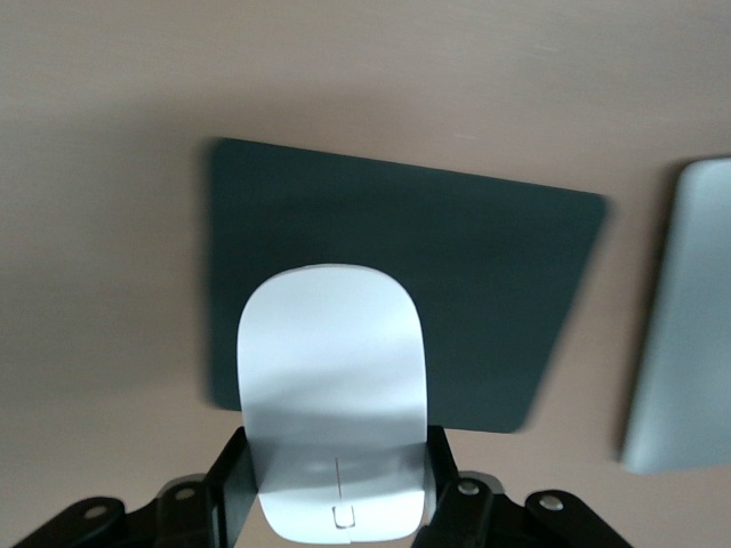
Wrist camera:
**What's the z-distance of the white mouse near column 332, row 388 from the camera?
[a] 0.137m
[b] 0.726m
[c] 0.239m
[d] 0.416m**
a

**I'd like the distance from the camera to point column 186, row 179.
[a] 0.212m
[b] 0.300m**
a

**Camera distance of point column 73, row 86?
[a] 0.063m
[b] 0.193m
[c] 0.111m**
b

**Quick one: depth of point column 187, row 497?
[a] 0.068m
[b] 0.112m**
b

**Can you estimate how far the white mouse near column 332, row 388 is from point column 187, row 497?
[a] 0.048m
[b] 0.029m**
a

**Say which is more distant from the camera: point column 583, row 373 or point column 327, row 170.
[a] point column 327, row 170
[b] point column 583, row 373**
b

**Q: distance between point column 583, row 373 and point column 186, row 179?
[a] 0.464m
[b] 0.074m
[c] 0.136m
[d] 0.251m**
d

